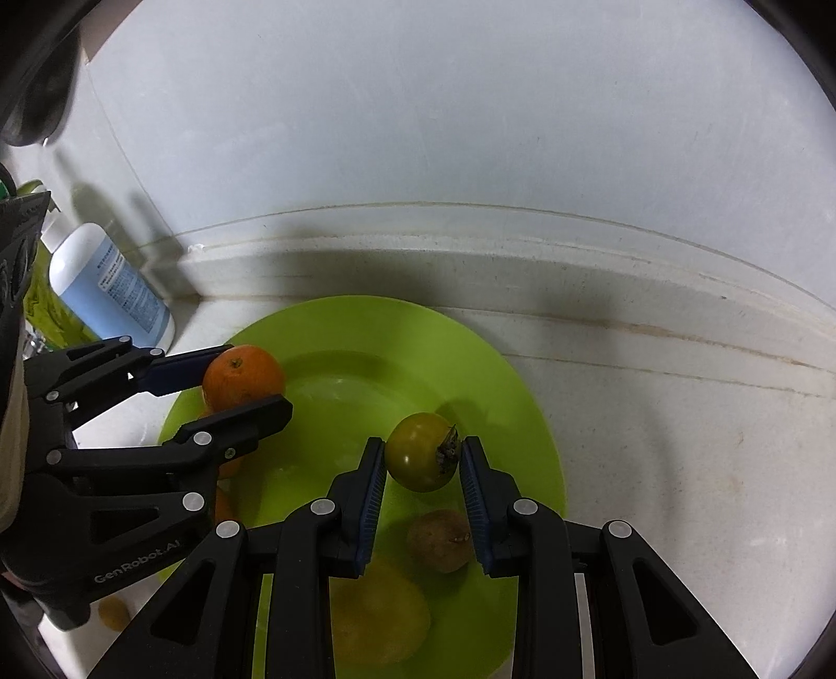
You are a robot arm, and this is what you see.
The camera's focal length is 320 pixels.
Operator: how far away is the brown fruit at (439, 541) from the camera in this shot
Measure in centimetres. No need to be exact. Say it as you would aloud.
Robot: ten centimetres
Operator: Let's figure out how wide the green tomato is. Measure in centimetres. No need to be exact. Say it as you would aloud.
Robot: three centimetres
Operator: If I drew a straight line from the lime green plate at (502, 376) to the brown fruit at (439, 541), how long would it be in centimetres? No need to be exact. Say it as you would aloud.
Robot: eight centimetres
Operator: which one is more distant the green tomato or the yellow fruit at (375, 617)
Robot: the green tomato
